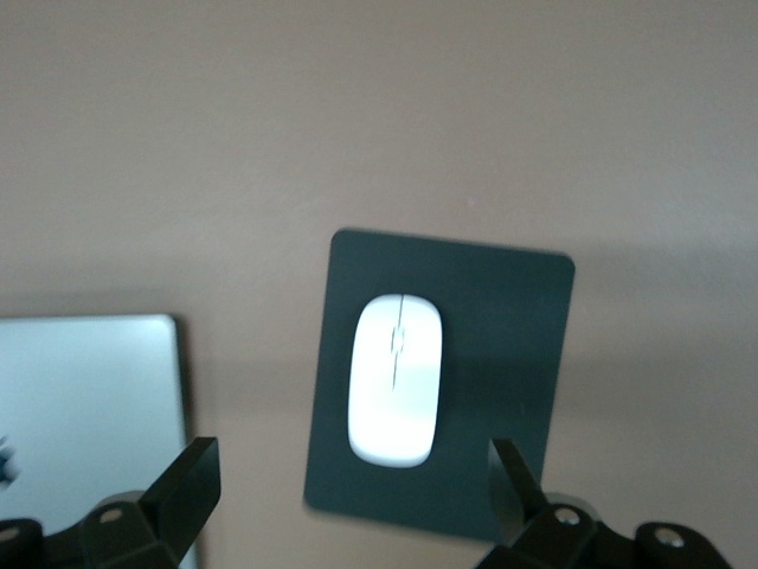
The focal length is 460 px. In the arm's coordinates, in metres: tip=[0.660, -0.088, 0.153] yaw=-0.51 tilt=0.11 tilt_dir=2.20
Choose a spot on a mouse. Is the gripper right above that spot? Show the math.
Mouse: at (393, 391)
Spot straight below the gripper: (388, 377)
Offset right in the image ≈ 0.004 m
Offset up in the image ≈ -0.008 m
Image right, in the arm's axes = (cos(yaw), sin(yaw)) = (cos(-0.51), sin(-0.51)) = (0.873, -0.488)
Image up, in the arm's axes = (-sin(yaw), cos(yaw)) = (0.488, 0.873)
Move = offset right × image right + offset up × image up = 0.004 × (0.873, -0.488) + (-0.008) × (0.488, 0.873) = (0.000, -0.009) m
Target = tip + move = (0.660, -0.088) + (0.000, -0.009) = (0.660, -0.097) m
Length of the move = √(0.000² + (-0.009)²) = 0.009 m
Lined up (within 0.02 m)? 0.009 < 0.02, so yes
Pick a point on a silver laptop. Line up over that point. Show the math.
Silver laptop: at (92, 417)
Spot straight below the gripper: (388, 377)
Offset right in the image ≈ -0.221 m
Offset up in the image ≈ -0.035 m
Image right, in the arm's axes = (cos(yaw), sin(yaw)) = (cos(-0.51), sin(-0.51)) = (0.873, -0.488)
Image up, in the arm's axes = (-sin(yaw), cos(yaw)) = (0.488, 0.873)
Move = offset right × image right + offset up × image up = -0.221 × (0.873, -0.488) + (-0.035) × (0.488, 0.873) = (-0.210, 0.077) m
Target = tip + move = (0.660, -0.088) + (-0.210, 0.077) = (0.450, -0.011) m
Length of the move = √((-0.210)² + 0.077²) = 0.224 m
Already lined up (within 0.02 m)? 0.224 ≥ 0.02, so no
